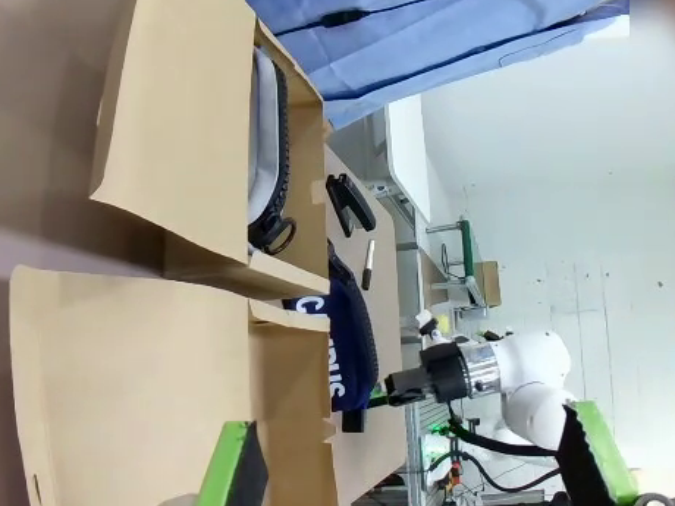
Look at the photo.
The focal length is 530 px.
The range from the camera to the box at (153,121) is 0.29 m.
The box at (153,121) and the surface at (59,420) are 0.17 m apart.
Straight-line distance, the surface at (480,484) to the surface at (539,297): 1.48 m.
The estimated depth of the surface at (599,368) from the camera is 3.13 m.
From the viewpoint of this photo, the surface at (50,207) is 0.33 m away.
